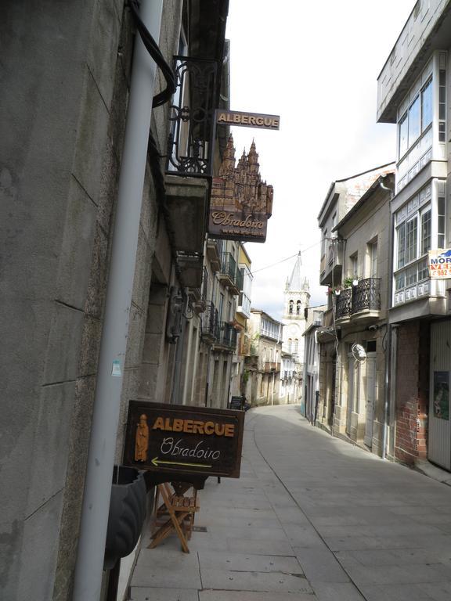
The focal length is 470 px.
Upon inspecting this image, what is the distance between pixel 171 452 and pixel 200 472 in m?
0.22

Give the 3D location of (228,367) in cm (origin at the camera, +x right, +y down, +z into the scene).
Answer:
(17, 407, 2875)

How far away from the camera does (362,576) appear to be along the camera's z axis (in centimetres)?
476

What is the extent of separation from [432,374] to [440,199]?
4.19m

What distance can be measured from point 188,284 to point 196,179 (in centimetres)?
401

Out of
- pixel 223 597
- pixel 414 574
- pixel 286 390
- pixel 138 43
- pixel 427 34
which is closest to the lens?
pixel 138 43

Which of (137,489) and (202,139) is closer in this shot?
(137,489)

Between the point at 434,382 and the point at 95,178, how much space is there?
11177 mm

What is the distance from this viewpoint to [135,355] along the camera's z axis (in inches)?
144

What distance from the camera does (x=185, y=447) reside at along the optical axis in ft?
10.0

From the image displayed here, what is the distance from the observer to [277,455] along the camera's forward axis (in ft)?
42.8

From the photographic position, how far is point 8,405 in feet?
5.21

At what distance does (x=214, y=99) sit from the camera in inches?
183

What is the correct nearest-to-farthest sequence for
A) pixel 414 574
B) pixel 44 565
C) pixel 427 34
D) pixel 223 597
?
pixel 44 565 < pixel 223 597 < pixel 414 574 < pixel 427 34

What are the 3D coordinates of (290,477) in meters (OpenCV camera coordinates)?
(1.36, 3.68, 9.81)

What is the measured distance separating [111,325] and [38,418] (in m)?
0.72

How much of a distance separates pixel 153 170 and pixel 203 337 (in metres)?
14.0

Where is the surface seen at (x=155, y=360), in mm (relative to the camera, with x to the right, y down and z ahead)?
(-771, 659, 5199)

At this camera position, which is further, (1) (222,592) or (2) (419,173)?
(2) (419,173)

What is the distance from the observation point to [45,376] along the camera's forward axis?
1636 mm

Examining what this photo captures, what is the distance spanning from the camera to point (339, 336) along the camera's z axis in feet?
63.1

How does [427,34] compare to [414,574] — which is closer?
[414,574]

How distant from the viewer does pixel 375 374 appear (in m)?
14.9
